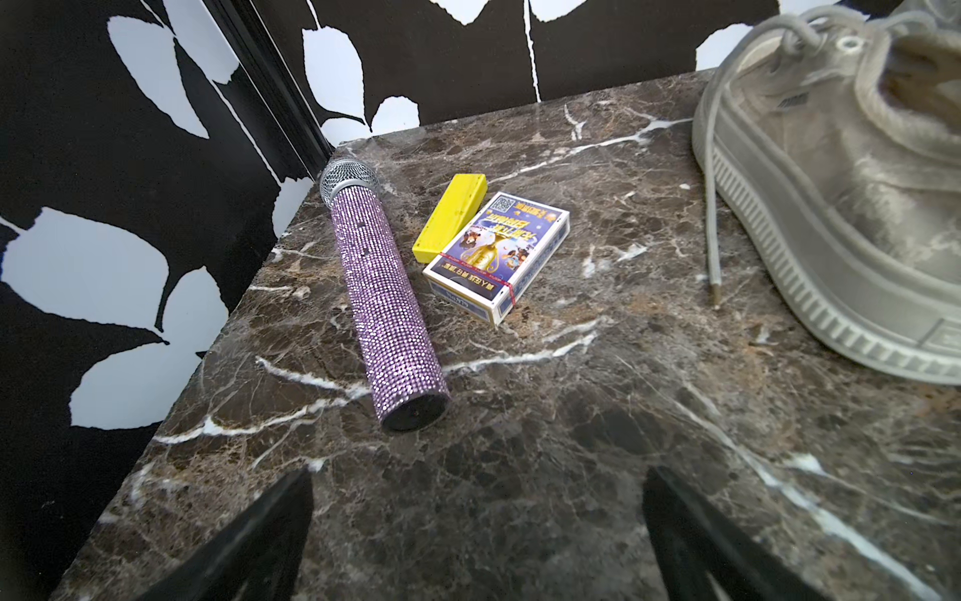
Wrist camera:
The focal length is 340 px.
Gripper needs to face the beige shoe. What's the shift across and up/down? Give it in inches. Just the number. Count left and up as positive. (-5.9, +2.2)
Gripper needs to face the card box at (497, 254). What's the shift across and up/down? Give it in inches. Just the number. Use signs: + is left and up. (-0.6, +0.4)
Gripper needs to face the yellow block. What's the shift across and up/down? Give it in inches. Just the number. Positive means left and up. (+0.7, +0.7)
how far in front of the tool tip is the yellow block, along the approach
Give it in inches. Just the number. 7.7
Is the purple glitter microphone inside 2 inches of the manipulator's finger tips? Nope.
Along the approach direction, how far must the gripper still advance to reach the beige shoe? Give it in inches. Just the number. 2.7
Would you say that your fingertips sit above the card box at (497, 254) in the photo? Nope.
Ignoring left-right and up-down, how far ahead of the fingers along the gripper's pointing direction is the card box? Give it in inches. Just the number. 5.6
